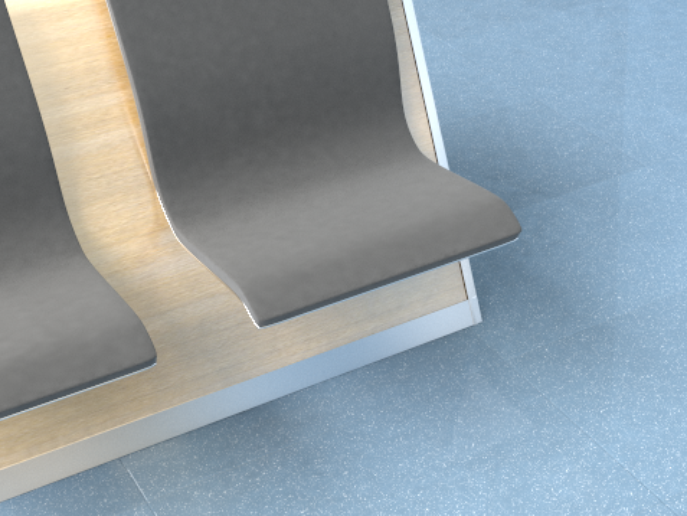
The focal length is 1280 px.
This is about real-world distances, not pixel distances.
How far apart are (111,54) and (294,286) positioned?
549 mm

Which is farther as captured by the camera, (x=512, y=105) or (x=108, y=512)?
(x=512, y=105)

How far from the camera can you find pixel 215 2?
2249 millimetres

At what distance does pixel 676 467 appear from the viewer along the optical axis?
217 centimetres

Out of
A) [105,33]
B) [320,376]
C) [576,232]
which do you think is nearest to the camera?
[105,33]

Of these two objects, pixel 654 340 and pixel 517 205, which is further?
pixel 517 205

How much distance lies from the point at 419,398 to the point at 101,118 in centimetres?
76

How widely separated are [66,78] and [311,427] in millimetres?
743

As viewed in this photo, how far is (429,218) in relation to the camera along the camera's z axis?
2.16 m

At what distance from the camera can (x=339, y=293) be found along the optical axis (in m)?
2.04

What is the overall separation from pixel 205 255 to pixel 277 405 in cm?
41

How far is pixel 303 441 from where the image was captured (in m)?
2.33

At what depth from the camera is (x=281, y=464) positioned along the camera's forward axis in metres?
2.28

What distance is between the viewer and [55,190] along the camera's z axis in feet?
7.23

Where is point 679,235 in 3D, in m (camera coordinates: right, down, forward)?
(0.76, -0.05, 2.84)

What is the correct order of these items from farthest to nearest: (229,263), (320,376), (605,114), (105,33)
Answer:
(605,114) > (320,376) > (105,33) > (229,263)

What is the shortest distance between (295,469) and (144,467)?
272mm

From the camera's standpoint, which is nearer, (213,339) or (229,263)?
(229,263)

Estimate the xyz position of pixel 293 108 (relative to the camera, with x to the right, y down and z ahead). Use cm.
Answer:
(-9, -27, 234)

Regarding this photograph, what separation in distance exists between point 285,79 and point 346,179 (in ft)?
0.68

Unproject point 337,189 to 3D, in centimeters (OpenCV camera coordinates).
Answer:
(-1, -12, 233)

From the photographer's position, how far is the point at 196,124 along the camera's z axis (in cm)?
227

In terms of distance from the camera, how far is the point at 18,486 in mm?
2271
